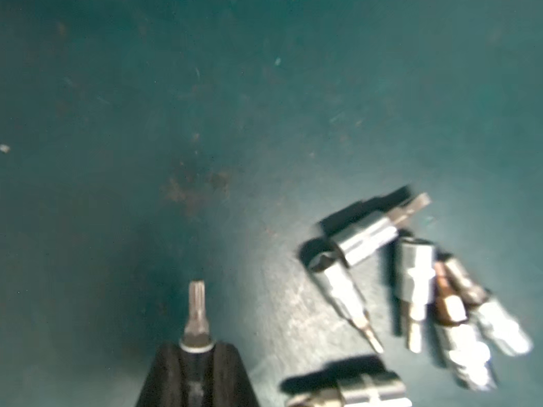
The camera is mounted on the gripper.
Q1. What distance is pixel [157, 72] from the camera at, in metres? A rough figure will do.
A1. 0.10 m.

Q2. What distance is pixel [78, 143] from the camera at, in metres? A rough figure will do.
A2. 0.10 m.

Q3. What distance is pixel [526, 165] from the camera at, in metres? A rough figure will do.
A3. 0.13 m.

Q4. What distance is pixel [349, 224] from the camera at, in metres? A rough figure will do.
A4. 0.12 m.

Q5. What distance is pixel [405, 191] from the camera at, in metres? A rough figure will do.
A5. 0.13 m.

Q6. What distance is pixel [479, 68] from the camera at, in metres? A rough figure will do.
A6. 0.13 m.

